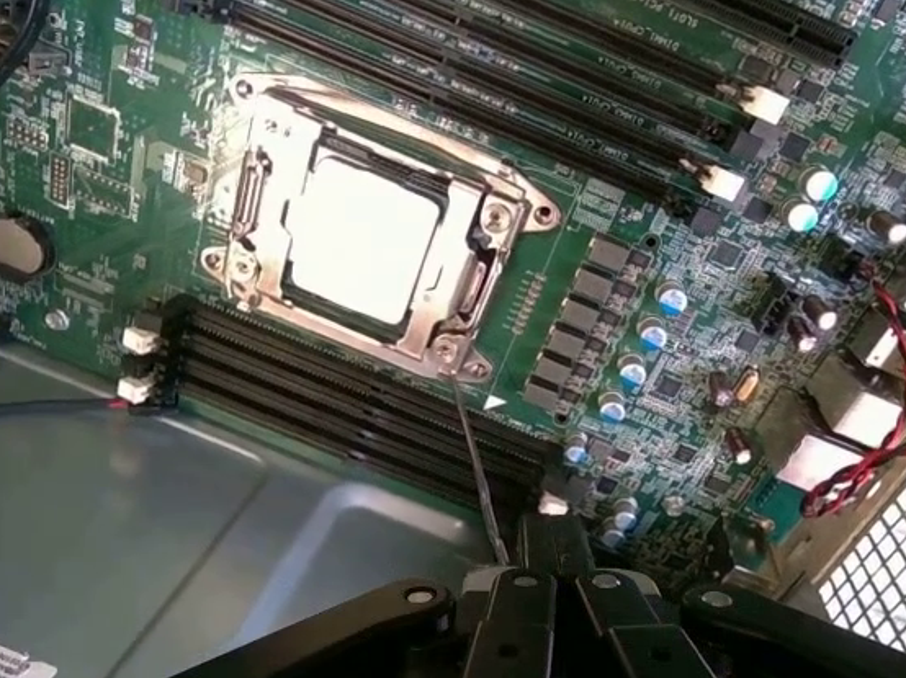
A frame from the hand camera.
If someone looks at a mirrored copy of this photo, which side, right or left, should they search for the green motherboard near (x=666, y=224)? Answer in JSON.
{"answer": "left"}
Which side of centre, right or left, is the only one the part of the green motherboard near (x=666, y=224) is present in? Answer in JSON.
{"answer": "right"}
